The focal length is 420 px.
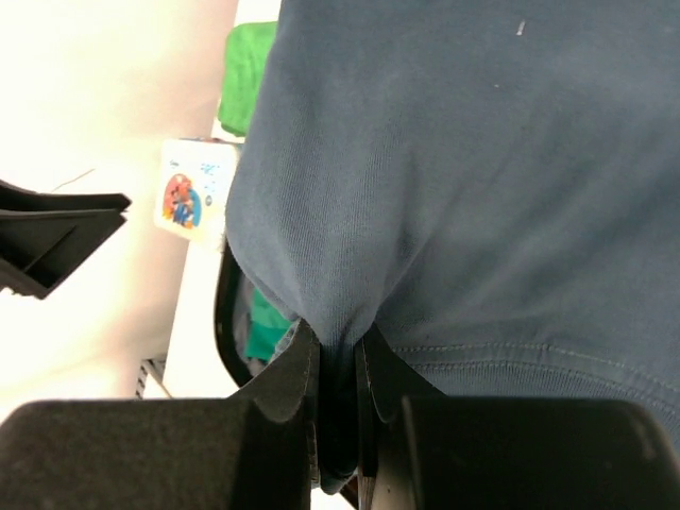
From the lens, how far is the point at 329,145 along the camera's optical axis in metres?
0.13

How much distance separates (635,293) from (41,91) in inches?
28.77

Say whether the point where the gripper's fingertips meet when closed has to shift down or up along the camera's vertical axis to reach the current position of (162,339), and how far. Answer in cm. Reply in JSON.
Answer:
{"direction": "down", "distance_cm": 14.5}

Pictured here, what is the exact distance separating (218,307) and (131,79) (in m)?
0.44

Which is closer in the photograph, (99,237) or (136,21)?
(99,237)

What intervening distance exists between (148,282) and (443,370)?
780mm

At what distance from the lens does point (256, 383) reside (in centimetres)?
8.5

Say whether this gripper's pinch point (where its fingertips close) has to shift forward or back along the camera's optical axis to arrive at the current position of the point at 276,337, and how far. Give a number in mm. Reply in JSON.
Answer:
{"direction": "forward", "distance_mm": 282}

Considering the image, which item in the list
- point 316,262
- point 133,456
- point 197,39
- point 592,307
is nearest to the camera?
point 133,456

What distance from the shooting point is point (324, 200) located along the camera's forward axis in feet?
0.40

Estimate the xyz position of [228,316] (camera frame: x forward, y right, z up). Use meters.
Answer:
(0.450, -0.128, -0.060)

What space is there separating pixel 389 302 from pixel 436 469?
0.347 feet

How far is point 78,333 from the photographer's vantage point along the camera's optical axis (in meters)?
0.75

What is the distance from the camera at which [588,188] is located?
0.490 feet

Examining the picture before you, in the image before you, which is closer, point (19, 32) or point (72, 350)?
point (19, 32)

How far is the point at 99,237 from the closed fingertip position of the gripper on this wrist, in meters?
0.28

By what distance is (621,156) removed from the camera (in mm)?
148

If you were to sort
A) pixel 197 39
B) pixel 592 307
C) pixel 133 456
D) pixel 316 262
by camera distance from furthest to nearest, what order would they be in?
pixel 197 39, pixel 592 307, pixel 316 262, pixel 133 456

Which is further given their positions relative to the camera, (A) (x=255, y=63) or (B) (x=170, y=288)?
(B) (x=170, y=288)

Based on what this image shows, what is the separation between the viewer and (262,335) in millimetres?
440

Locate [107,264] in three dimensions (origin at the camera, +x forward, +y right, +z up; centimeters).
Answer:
(73.6, -42.6, -0.7)

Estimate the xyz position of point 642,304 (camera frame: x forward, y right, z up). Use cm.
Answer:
(15.7, 11.2, -1.7)

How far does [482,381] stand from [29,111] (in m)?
0.71

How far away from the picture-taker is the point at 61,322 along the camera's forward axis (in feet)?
2.36

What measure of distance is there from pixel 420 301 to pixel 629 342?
0.08 m

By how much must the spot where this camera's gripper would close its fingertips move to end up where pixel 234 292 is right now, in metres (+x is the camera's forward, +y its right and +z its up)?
(0.297, -0.118, -0.013)

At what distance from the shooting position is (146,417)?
0.109 feet
